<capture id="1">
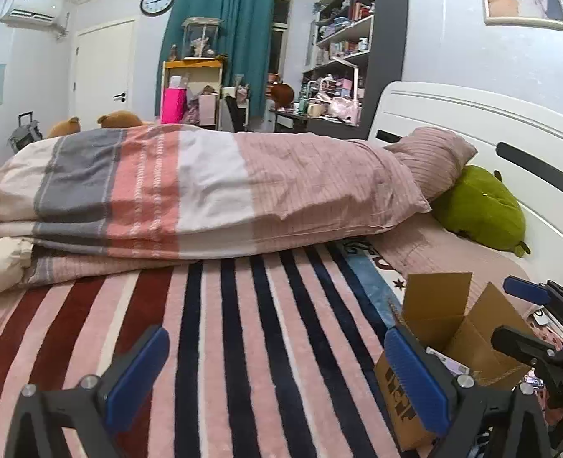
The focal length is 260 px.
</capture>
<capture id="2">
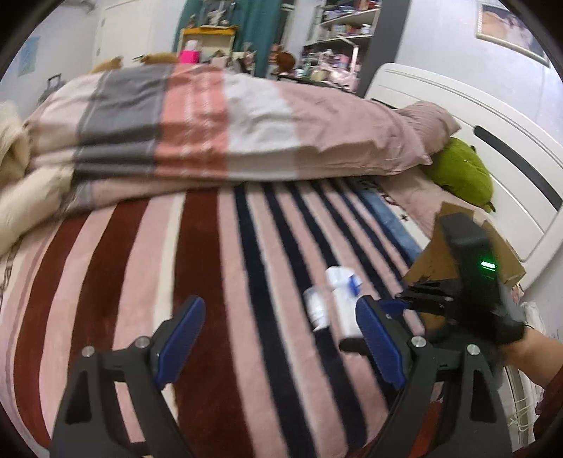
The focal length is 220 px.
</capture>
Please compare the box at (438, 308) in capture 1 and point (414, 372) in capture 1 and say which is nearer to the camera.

I'd say point (414, 372) in capture 1.

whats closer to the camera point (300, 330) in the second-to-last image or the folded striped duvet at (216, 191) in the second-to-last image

Should be point (300, 330) in the second-to-last image.

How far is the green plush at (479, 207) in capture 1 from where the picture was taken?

Maybe 55.8 centimetres.

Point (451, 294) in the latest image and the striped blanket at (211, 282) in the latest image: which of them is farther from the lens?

The striped blanket at (211, 282) in the latest image lies farther out.

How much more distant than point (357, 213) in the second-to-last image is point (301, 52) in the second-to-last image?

It's 185.2 centimetres deeper.

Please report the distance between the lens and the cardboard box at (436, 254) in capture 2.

Looks like 28.8 centimetres.

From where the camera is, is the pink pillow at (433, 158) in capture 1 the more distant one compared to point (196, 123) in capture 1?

no

